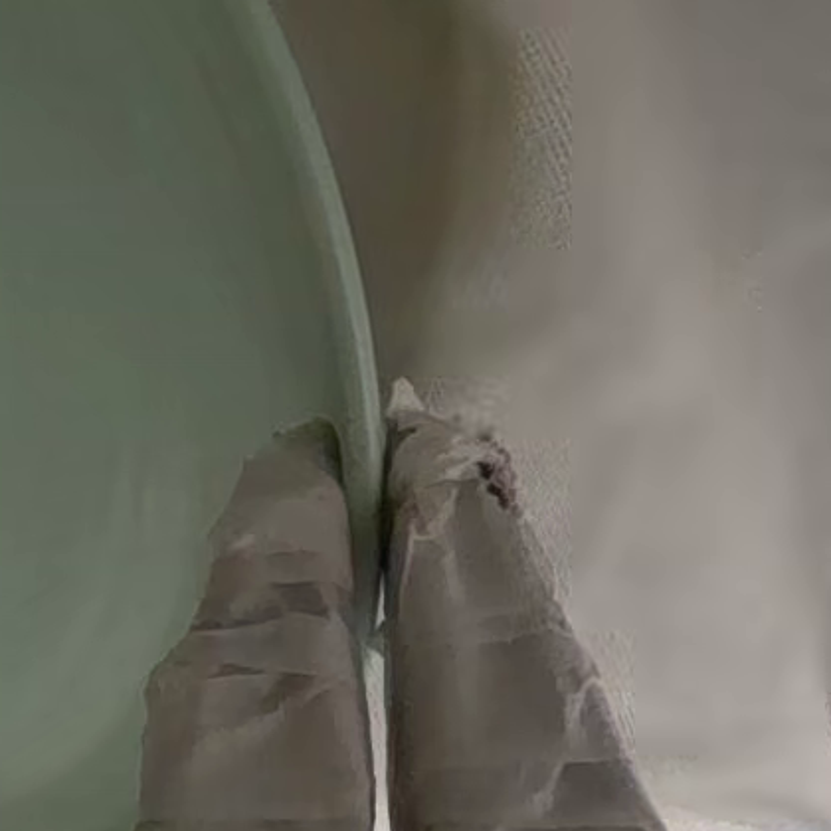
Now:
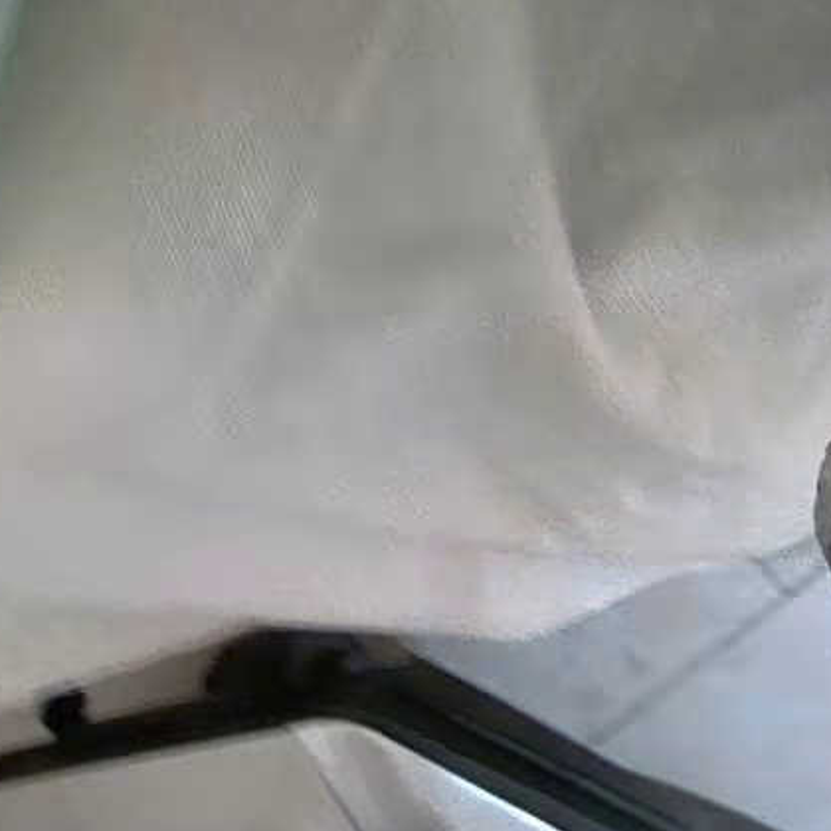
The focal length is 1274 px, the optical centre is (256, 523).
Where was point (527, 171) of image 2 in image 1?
[807, 654]
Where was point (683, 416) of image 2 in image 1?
out of view
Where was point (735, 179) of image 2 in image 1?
out of view
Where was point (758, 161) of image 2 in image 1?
out of view
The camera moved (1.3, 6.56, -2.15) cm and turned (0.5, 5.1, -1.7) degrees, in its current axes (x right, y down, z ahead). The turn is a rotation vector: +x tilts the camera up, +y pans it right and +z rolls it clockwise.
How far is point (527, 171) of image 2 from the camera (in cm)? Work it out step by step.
Match in image 1: (807, 654)
Lens distortion: small
With the camera's turn undone = (807, 654) rotated by (-0.5, -5.1, 1.7) degrees = (673, 675)
Disparity in y = 675 - 171 = 504 px
Pixels from centre = 675 - 523 = 152 px
Depth = (focal length * move down - pixels from centre * move ahead) / disparity = (1274 * 6.56 - 152 * (-2.15)) / 504 = (8357.44 - (-326.8)) / 504 = 8684.24 / 504 = 17.2 cm
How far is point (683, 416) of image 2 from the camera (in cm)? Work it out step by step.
Match in image 1: out of view, so can't triangulate
Depth by eye ~ 20.5 cm
